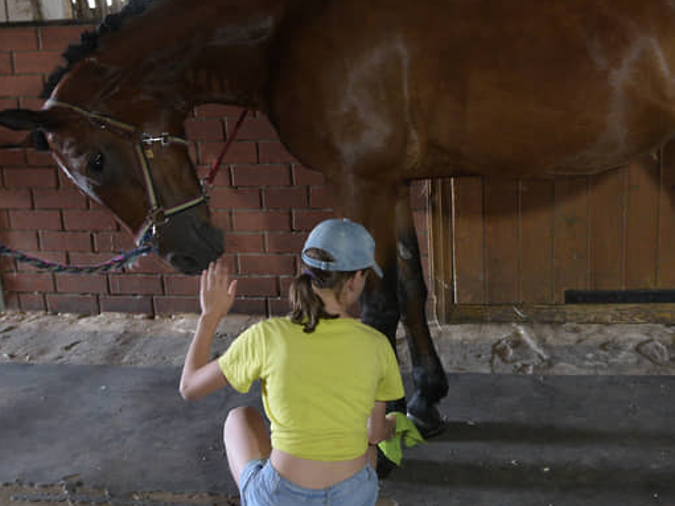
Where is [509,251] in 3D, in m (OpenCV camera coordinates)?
(0.87, -0.01, 3.67)

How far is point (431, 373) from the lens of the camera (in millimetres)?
2750

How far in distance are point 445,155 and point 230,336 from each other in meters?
1.80

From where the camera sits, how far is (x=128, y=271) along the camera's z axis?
163 inches

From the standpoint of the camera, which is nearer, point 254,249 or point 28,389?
point 28,389

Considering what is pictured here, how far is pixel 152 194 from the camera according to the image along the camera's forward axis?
96.8 inches

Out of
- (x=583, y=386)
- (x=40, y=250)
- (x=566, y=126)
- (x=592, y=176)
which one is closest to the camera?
(x=566, y=126)

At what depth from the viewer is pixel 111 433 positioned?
2873 mm

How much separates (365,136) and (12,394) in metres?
1.98

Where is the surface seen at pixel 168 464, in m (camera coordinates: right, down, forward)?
(-0.57, 0.72, 2.61)

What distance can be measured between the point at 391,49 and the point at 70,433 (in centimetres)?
185

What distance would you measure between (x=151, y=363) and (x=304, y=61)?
70.7 inches

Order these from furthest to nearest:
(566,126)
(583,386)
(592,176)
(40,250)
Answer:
(40,250)
(592,176)
(583,386)
(566,126)

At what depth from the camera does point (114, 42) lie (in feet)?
7.95

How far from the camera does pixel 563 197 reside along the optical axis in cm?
354

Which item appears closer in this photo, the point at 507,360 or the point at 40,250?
the point at 507,360

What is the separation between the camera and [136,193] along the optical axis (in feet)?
8.09

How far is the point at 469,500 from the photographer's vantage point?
2223mm

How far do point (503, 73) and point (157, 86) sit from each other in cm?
112

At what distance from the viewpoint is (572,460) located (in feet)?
7.84

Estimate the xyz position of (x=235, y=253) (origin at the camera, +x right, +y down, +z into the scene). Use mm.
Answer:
(-528, -1, 3989)

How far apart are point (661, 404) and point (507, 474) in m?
0.80

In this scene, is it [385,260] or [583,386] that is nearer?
[385,260]
